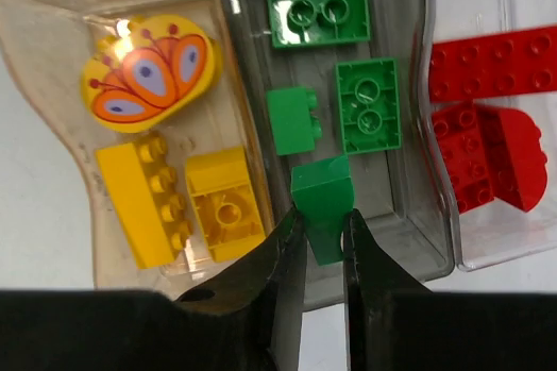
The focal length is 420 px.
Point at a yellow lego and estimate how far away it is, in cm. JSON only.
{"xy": [138, 178], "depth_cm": 19.8}
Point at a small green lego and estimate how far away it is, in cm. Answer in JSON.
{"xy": [323, 194], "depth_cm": 13.3}
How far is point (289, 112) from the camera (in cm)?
20.1
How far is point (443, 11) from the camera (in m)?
0.235
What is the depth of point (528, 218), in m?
0.236
